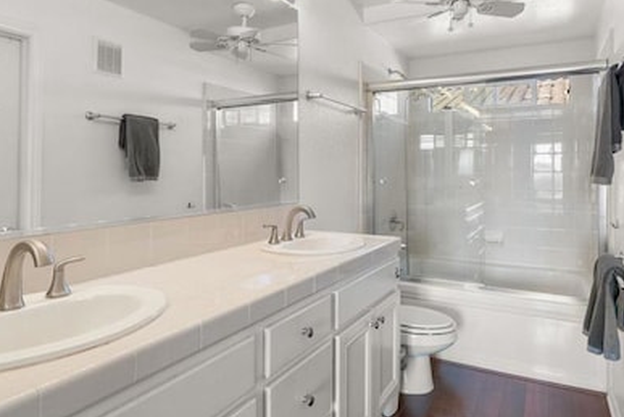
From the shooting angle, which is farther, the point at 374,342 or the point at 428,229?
the point at 428,229

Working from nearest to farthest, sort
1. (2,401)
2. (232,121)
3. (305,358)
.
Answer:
(2,401) < (305,358) < (232,121)

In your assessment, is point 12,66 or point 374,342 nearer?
point 12,66

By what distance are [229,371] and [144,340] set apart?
0.27m

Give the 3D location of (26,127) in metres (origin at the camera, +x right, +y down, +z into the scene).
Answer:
(-0.78, -0.23, 1.15)

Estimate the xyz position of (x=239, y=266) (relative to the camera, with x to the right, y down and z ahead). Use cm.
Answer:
(-25, 20, 151)

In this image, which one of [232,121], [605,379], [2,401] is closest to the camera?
[2,401]

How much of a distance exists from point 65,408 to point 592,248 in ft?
10.5

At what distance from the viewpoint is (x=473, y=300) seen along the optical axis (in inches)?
105

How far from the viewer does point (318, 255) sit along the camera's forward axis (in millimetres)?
1676

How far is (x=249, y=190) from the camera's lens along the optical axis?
195 cm

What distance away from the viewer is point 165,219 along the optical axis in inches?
61.5

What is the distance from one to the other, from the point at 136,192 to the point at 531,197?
2910 millimetres

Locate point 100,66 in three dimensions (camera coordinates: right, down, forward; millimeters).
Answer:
(-680, -465, 1330)

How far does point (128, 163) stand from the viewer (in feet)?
4.69

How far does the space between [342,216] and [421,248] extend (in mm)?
956

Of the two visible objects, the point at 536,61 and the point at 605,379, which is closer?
the point at 605,379

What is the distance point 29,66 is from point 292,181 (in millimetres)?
1278

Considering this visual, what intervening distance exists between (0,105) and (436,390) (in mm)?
2413

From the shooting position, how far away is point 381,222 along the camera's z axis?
3.20m

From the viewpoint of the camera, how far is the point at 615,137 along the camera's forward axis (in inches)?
58.3

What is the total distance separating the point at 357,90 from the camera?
2833mm

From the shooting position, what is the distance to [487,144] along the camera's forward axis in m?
3.23
